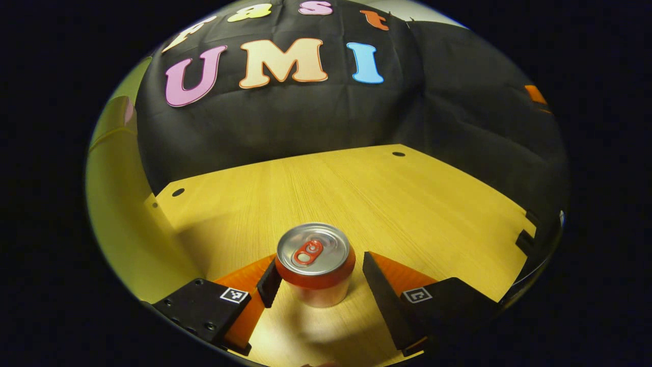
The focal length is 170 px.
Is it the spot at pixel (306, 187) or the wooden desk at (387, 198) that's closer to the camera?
wooden desk at (387, 198)
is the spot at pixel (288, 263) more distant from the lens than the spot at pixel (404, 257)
No
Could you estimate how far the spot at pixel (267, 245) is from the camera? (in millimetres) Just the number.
226
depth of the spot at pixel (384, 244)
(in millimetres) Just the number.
221
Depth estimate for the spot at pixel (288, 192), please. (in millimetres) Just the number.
375
